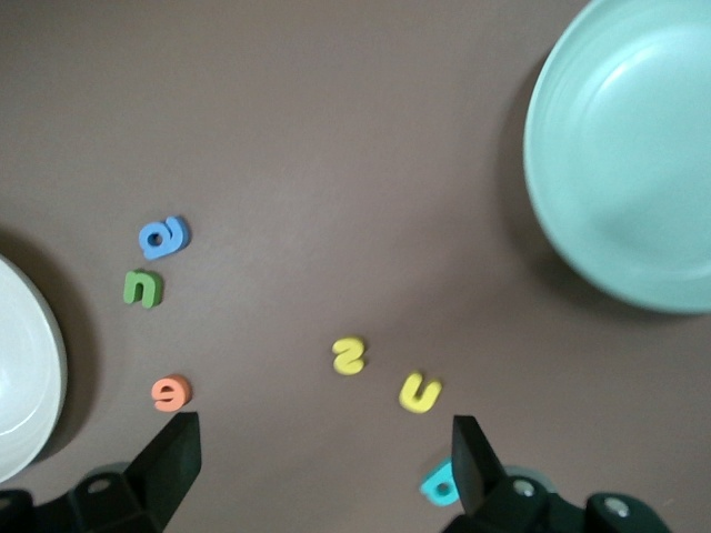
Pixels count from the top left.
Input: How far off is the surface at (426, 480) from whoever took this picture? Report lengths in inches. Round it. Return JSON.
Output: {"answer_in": 12}
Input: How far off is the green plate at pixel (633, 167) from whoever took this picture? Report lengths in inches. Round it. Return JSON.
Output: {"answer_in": 10}
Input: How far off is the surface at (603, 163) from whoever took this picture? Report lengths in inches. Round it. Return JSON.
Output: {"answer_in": 10}
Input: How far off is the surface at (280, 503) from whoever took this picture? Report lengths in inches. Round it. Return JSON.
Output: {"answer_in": 13}
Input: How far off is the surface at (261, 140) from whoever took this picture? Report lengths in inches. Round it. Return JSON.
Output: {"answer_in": 11}
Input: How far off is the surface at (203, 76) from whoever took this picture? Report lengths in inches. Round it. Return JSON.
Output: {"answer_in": 11}
